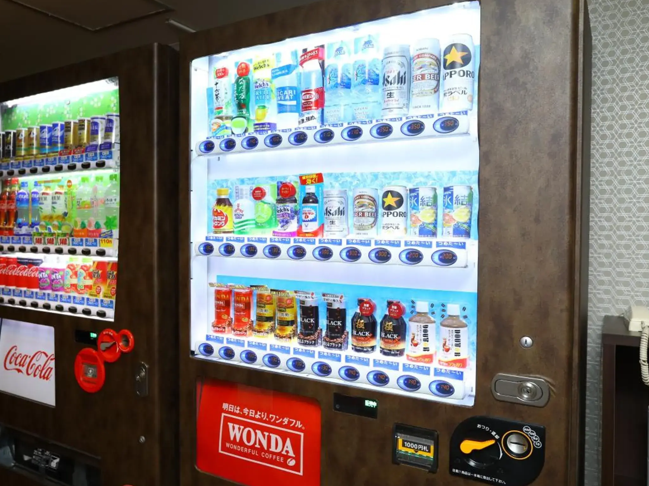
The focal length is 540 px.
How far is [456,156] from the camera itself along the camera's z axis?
1542mm

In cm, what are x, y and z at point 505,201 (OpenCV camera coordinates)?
(44, -10, 136)

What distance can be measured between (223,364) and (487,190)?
3.28ft

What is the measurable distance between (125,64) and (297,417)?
142 centimetres

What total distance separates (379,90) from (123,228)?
106cm

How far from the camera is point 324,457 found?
161 centimetres

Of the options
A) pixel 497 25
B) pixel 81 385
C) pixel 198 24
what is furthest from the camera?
pixel 198 24

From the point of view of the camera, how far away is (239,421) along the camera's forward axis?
5.84 feet

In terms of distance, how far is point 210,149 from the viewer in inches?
70.3

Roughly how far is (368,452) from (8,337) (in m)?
1.84

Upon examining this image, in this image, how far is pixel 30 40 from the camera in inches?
124

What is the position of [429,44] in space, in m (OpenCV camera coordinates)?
(0.28, -0.55, 1.51)

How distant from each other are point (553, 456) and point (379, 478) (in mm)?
459

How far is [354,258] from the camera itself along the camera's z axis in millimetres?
1530

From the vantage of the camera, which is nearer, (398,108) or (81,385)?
(398,108)

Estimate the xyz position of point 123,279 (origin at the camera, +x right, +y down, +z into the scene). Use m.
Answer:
(-0.76, 0.14, 1.96)

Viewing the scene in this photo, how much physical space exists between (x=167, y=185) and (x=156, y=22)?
4.94 ft

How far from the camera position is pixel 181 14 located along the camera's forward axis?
2.88 m

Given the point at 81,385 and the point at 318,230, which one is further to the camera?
the point at 81,385

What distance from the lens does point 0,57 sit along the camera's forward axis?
342 cm

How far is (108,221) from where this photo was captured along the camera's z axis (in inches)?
85.6

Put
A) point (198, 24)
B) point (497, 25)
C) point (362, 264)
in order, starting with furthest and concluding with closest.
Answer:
1. point (198, 24)
2. point (362, 264)
3. point (497, 25)

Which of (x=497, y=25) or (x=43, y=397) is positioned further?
(x=43, y=397)
